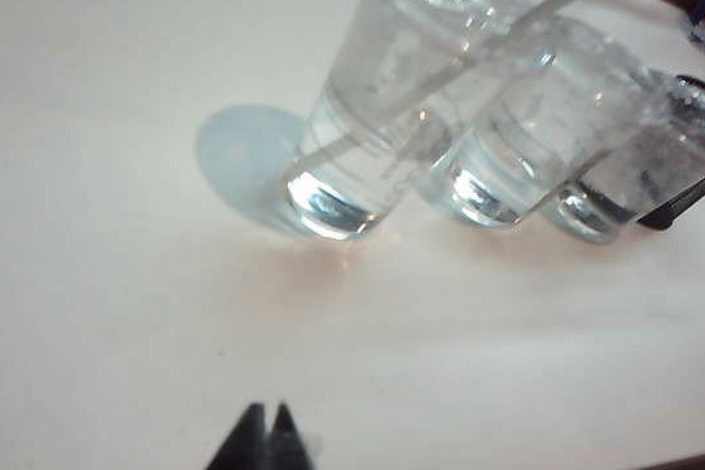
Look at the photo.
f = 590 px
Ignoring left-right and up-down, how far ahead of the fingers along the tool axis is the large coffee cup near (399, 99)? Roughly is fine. 7 inches
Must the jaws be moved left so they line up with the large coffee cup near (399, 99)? no
